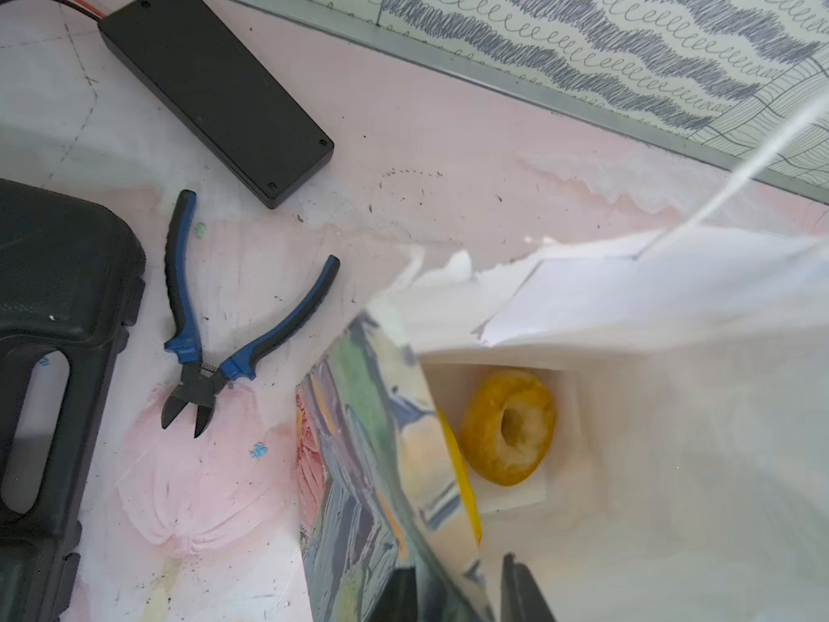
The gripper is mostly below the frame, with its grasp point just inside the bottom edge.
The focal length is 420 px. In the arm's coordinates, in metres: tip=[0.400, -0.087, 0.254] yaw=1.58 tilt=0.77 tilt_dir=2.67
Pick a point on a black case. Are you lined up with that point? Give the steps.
Black case: at (8, 268)
Spot straight below the gripper: (460, 592)
Offset right in the picture ≈ -0.165 m
Offset up in the picture ≈ 0.111 m
Picture right, in the arm's axes = (cos(yaw), sin(yaw)) = (cos(1.58), sin(1.58)) = (-0.009, 1.000)
Picture up, in the arm's axes = (-sin(yaw), cos(yaw)) = (-1.000, -0.009)
Move = offset right × picture right + offset up × picture up = -0.165 × (-0.009, 1.000) + 0.111 × (-1.000, -0.009) = (-0.110, -0.166) m
Goal = tip + move = (0.400, -0.087) + (-0.110, -0.166) = (0.290, -0.253) m
Length of the move = √((-0.110)² + (-0.166)²) = 0.199 m
Lined up (within 0.02 m)? 0.199 ≥ 0.02, so no
